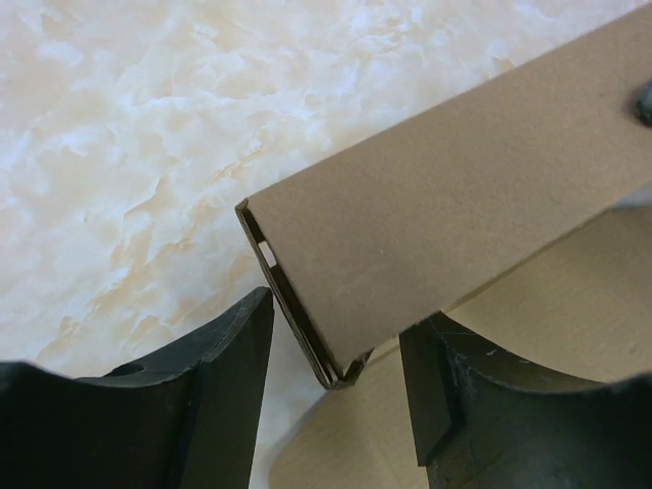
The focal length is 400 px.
what depth is the spot at pixel (74, 87) at
about 21.6 cm
Check whether the distance from the camera to the spot at pixel (586, 262) is below 10 cm.
no
At what distance from the camera does the spot at pixel (235, 238) appear?
about 19.7 cm
Depth reading at the spot at pixel (456, 109)?
about 11.6 cm
how far between the spot at pixel (235, 238) and the spot at pixel (264, 447)
about 9.6 cm
Which one's nearer, the spot at pixel (264, 447) or the spot at pixel (217, 403)?
the spot at pixel (217, 403)
